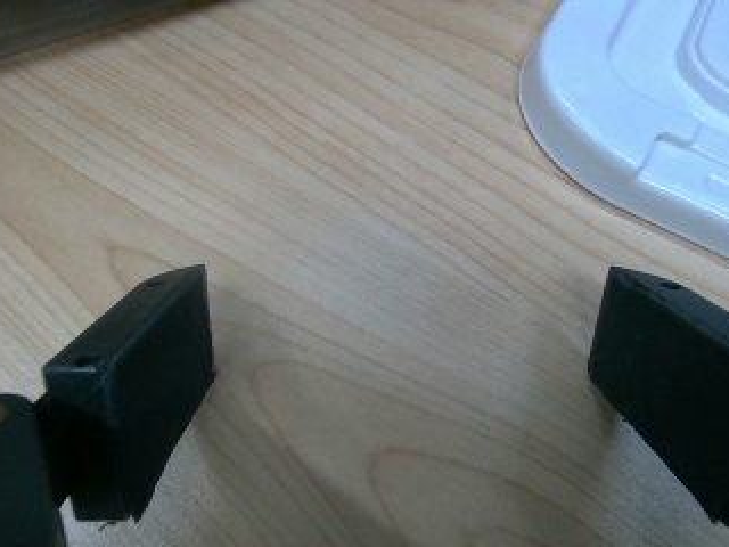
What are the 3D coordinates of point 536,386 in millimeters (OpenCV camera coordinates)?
(35, 23, 100)

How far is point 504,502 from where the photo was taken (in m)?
0.09

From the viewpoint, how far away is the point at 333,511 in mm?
89

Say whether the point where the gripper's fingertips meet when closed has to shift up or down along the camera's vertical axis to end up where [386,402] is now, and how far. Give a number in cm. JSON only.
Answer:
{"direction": "down", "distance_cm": 1.9}

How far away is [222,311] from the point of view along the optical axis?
0.11m

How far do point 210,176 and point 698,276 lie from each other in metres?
0.12

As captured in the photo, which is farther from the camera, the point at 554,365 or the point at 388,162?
the point at 388,162

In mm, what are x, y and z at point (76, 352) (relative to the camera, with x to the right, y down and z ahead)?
(-36, 10, 60)

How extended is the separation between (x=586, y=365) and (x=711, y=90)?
0.272 feet

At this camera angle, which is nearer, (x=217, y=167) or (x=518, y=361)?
(x=518, y=361)

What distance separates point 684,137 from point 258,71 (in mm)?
112

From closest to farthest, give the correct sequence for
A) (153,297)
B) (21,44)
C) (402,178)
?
(153,297) → (402,178) → (21,44)

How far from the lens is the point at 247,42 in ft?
0.49

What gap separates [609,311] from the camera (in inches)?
3.39

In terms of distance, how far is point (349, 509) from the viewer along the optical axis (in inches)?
3.52

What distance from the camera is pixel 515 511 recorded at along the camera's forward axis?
0.294 feet

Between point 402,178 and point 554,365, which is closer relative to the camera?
point 554,365

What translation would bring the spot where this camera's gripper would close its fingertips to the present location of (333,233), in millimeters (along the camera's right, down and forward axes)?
(-13, -16, 4)

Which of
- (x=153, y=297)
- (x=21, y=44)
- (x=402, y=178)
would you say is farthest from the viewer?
(x=21, y=44)

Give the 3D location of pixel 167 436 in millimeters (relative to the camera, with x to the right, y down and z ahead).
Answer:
(-29, 24, 72)

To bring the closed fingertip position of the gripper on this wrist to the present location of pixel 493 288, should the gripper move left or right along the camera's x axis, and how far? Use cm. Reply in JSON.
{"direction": "right", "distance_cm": 2.2}

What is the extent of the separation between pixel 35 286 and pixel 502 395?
0.343 feet

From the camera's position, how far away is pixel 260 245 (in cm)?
11.5

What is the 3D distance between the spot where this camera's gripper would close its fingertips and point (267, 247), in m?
0.03

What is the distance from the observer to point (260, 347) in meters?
0.10

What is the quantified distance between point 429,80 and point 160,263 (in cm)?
8.9

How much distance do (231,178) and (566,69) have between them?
0.09 m
